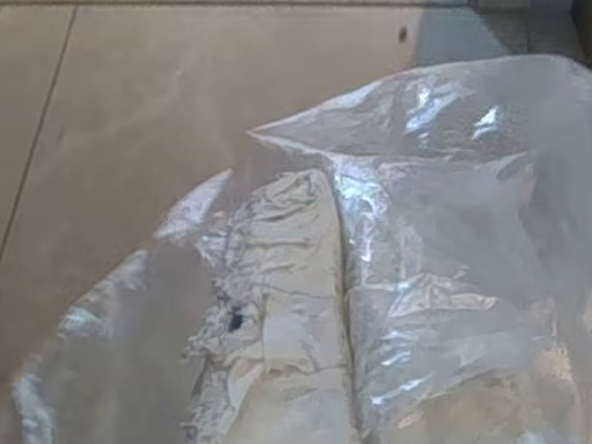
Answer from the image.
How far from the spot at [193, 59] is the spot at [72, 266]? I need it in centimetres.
36.1
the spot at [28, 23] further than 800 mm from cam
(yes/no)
yes
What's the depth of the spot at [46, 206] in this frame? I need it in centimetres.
104.3
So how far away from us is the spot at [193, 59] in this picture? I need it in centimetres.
121.4
